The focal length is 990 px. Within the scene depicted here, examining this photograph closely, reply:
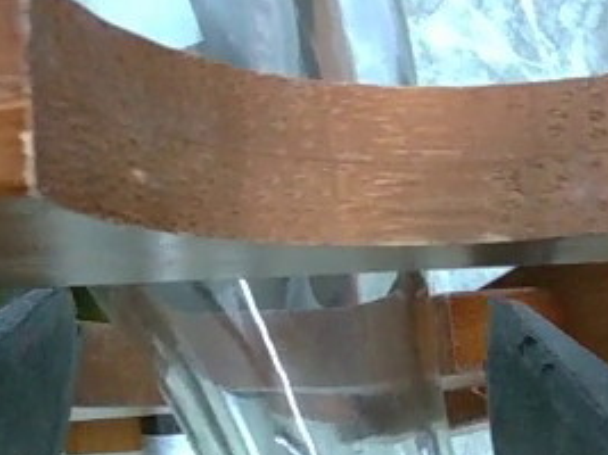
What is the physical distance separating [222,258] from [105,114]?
0.072 ft

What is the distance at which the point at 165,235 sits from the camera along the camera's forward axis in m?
0.07

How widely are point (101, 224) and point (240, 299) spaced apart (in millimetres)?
73

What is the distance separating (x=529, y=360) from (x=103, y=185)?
0.217 feet

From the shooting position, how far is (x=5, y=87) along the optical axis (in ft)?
0.20

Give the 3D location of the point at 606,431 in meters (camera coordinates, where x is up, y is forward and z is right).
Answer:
(-0.019, 0.092, 0.028)

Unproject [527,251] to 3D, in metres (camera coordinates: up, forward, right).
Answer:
(-0.002, 0.094, 0.021)

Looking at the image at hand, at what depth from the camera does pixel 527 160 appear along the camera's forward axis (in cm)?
8.9

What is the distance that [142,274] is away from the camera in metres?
0.09

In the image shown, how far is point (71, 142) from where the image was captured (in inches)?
2.57

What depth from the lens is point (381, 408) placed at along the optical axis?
15.2 cm

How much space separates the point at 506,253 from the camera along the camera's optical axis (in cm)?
9.3

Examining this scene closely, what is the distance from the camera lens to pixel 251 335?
14.4cm

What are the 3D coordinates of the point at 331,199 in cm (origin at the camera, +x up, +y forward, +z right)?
(0.2, 8.5, 0.2)

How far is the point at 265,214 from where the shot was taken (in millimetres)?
82

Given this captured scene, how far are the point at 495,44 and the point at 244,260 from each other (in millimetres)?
312
